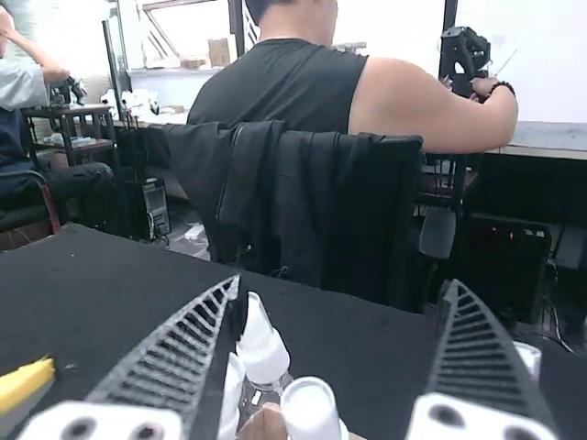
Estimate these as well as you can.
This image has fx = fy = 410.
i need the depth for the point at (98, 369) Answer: About 34.2 centimetres
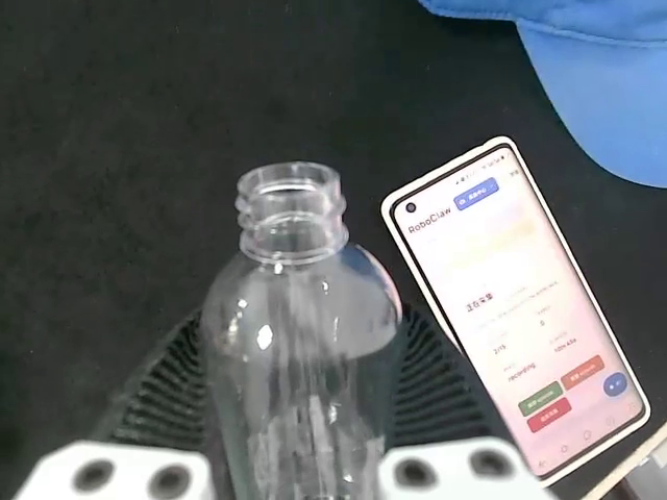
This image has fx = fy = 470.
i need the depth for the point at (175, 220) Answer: About 22.3 centimetres
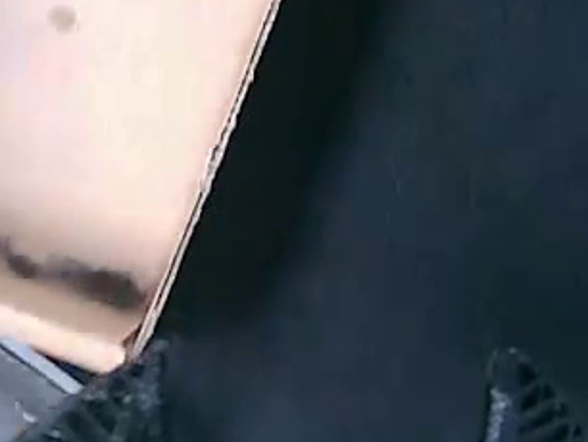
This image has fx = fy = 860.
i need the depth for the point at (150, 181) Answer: About 22.9 centimetres
